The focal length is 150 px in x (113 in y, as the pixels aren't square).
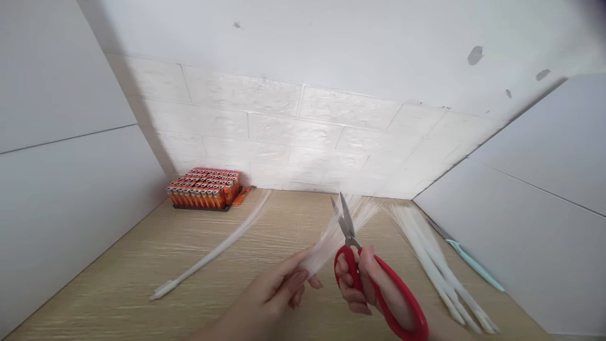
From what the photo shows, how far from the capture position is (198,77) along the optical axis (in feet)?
0.825

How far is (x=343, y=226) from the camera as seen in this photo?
0.219 m

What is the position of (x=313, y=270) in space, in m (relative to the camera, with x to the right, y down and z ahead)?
(0.009, 0.184, 0.207)

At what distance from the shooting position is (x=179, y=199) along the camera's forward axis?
1.082 feet

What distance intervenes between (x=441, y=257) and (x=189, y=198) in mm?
560

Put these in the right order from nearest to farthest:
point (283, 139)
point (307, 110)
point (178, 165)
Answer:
point (307, 110), point (283, 139), point (178, 165)

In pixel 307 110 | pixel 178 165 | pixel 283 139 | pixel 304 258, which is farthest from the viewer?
pixel 178 165

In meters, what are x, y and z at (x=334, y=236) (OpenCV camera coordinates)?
(0.043, 0.135, 0.231)

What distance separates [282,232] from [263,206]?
4.08 inches

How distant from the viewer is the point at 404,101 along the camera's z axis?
11.70 inches

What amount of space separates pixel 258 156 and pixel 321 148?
0.160 metres

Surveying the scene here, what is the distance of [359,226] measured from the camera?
26.7cm

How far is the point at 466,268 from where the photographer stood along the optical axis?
0.309 m

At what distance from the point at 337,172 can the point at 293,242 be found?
250 millimetres

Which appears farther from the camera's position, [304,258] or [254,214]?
[254,214]

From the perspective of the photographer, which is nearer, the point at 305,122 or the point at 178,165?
the point at 305,122

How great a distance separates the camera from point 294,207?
1.308 ft

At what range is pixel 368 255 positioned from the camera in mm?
162

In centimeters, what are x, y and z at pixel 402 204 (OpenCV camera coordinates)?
(30.7, 14.4, 47.9)

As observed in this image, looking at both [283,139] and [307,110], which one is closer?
[307,110]

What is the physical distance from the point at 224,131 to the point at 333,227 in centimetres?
33.1

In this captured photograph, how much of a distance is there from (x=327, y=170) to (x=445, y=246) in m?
0.360

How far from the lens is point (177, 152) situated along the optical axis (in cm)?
35.8
